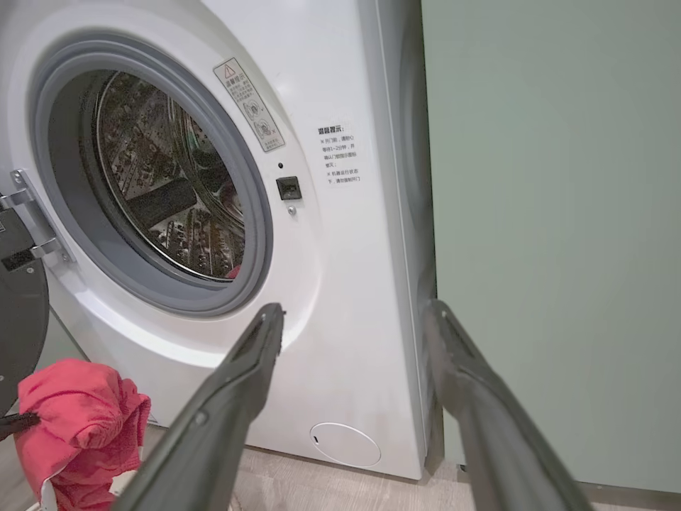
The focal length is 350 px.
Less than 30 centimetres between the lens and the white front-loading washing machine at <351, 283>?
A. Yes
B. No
B
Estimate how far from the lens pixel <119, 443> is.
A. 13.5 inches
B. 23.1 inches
A
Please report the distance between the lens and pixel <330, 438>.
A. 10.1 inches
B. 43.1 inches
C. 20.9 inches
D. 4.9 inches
C
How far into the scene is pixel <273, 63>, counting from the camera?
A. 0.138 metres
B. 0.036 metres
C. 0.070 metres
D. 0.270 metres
D
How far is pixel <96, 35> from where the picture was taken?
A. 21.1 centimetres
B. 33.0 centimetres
B
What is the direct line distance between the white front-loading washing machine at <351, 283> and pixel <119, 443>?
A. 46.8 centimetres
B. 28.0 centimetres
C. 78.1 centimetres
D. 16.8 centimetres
B
